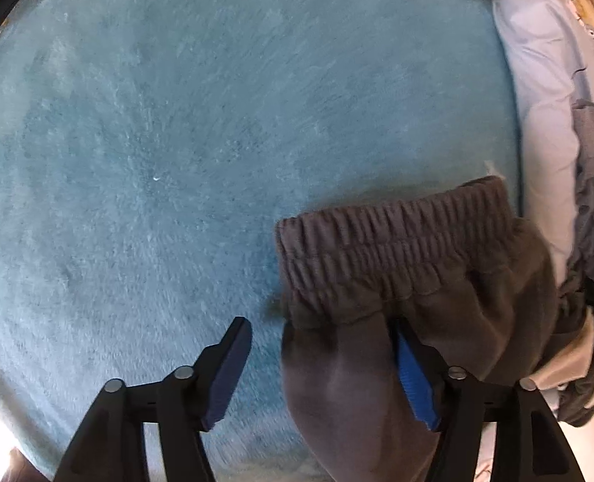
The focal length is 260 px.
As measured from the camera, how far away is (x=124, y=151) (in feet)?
0.28

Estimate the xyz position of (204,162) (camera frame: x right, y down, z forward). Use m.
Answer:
(-0.039, -0.033, 0.102)

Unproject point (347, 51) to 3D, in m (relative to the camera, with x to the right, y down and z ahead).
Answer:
(0.025, -0.102, 0.112)

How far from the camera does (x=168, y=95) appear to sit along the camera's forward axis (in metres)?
0.09

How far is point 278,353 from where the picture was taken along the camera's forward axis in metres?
0.13

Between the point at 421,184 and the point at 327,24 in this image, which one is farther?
the point at 421,184

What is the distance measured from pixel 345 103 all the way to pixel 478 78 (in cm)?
12.9

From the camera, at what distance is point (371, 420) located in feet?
0.32

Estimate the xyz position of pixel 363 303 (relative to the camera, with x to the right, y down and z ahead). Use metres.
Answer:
(0.029, 0.027, 0.109)

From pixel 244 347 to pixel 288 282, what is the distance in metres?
0.03

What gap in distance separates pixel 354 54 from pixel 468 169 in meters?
0.11

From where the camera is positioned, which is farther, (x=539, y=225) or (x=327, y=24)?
(x=539, y=225)

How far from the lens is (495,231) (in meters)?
0.11

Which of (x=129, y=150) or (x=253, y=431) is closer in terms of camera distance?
(x=129, y=150)

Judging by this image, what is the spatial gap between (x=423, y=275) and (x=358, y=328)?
0.132 feet

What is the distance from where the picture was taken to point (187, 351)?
114 millimetres

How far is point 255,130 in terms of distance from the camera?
10.7cm

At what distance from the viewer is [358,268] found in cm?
10.9

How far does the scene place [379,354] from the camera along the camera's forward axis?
4.10 inches

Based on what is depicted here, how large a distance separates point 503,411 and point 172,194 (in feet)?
0.48

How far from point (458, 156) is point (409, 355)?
0.14 meters
